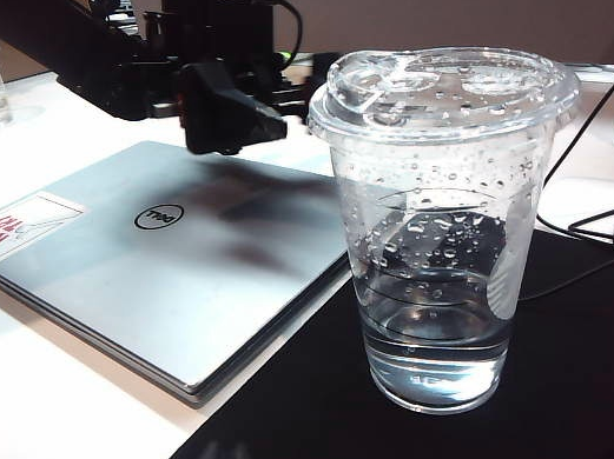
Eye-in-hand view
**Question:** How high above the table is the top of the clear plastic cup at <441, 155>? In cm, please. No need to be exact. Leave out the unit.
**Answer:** 15

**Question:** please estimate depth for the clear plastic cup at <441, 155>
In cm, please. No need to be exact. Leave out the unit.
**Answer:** 17

